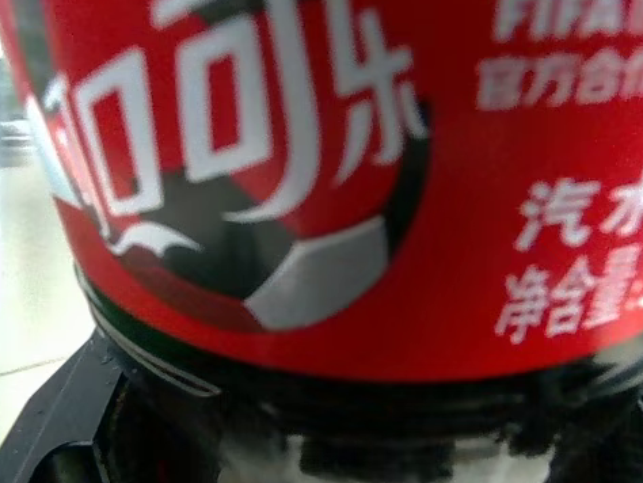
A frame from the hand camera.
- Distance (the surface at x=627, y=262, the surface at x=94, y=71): 5.0 centimeters.
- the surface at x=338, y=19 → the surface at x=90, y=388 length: 5.1 centimeters.
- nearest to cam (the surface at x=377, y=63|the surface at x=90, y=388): The surface at x=377, y=63.
